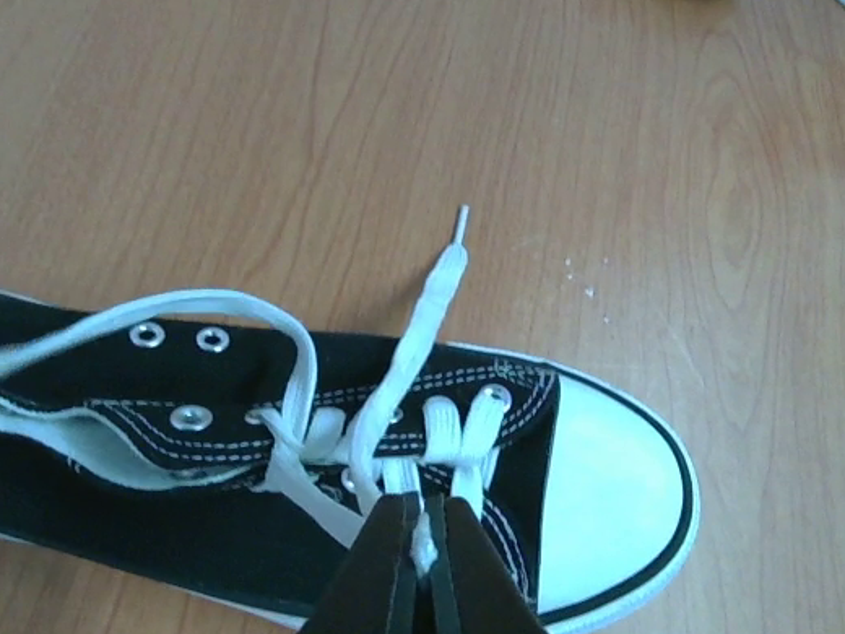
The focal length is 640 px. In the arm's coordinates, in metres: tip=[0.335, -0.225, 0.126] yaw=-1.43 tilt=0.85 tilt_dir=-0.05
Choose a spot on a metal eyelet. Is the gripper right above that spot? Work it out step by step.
Metal eyelet: pixel (145, 335)
Going straight down, the gripper lands at: (424, 536)
Error right in the image ~ -0.062 m
Error up in the image ~ 0.054 m
Image right, in the arm's axes = (cos(yaw), sin(yaw)) = (cos(-1.43), sin(-1.43)) = (0.140, -0.990)
Image up, in the arm's axes = (-sin(yaw), cos(yaw)) = (0.990, 0.140)
Move = error right * image right + error up * image up = -0.062 * (0.140, -0.990) + 0.054 * (0.990, 0.140) = (0.045, 0.069) m
New position = tip + move = (0.335, -0.225) + (0.045, 0.069) = (0.380, -0.156) m
Length of the move = sqrt(0.045**2 + 0.069**2) = 0.082 m
Lined up (within 0.02 m)? 0.082 >= 0.02, so no
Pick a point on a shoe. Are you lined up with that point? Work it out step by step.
Shoe: pixel (210, 459)
Going straight down, the gripper lands at: (424, 536)
Error right in the image ~ -0.039 m
Error up in the image ~ 0.019 m
Image right, in the arm's axes = (cos(yaw), sin(yaw)) = (cos(-1.43), sin(-1.43)) = (0.140, -0.990)
Image up, in the arm's axes = (-sin(yaw), cos(yaw)) = (0.990, 0.140)
Move = error right * image right + error up * image up = -0.039 * (0.140, -0.990) + 0.019 * (0.990, 0.140) = (0.013, 0.041) m
New position = tip + move = (0.335, -0.225) + (0.013, 0.041) = (0.348, -0.184) m
Length of the move = sqrt(0.013**2 + 0.041**2) = 0.043 m
Lined up (within 0.02 m)? 0.043 >= 0.02, so no
